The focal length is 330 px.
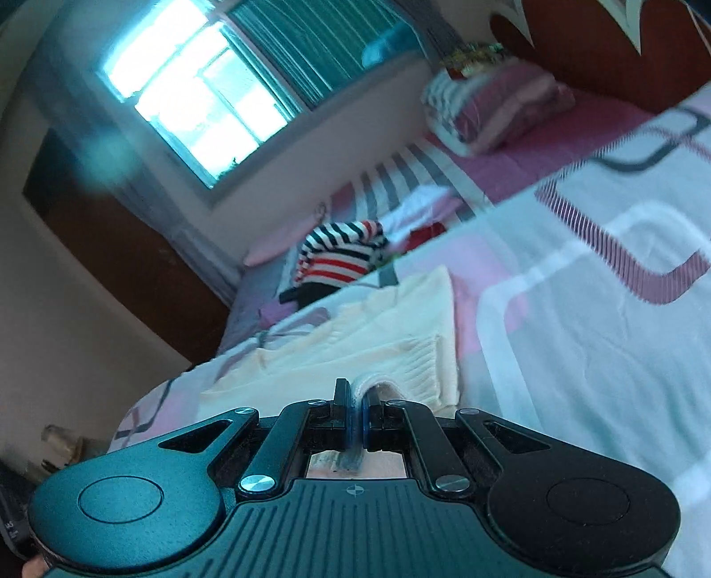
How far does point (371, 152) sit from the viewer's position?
1737mm

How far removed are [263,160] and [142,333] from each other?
181.8 cm

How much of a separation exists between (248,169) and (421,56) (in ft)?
3.950

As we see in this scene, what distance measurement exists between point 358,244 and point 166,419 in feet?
2.177

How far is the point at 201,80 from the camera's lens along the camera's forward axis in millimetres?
1517

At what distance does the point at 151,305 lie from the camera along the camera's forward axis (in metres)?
2.288

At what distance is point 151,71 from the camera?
1.383m

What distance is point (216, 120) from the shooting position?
5.622ft

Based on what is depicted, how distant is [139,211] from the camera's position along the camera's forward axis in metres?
1.714

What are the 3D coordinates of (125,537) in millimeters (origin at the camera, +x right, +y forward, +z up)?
(-37, 33, -37)

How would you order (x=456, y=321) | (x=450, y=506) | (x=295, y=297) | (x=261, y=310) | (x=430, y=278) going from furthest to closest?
(x=261, y=310) → (x=295, y=297) → (x=430, y=278) → (x=456, y=321) → (x=450, y=506)

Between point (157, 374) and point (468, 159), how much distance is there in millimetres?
2732

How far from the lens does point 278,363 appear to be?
0.465 metres

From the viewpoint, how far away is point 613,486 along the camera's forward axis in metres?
0.044

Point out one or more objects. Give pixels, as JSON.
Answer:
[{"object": "window", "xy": [200, 93]}]

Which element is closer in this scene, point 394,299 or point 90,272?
point 394,299

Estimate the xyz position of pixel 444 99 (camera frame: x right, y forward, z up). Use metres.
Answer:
(0.378, 1.186, 0.889)

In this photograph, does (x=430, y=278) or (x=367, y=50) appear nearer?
(x=430, y=278)
